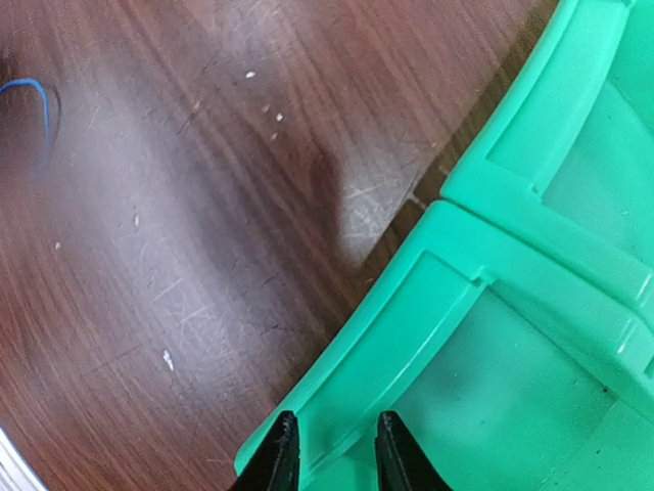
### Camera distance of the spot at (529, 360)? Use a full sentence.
The spot at (529, 360) appears at a camera distance of 13.0 cm.

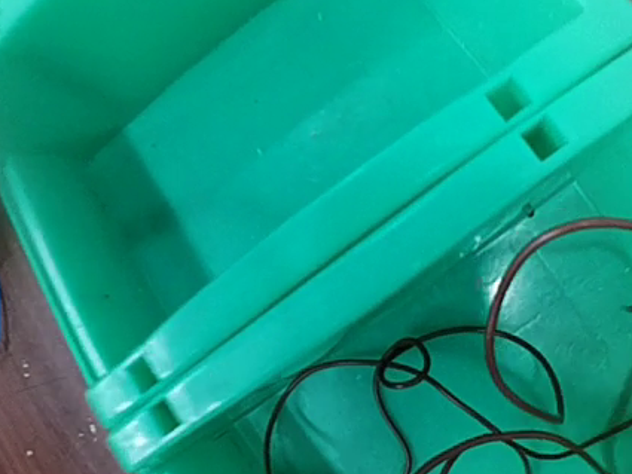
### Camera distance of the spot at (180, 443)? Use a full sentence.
The spot at (180, 443) appears at a camera distance of 10.1 cm.

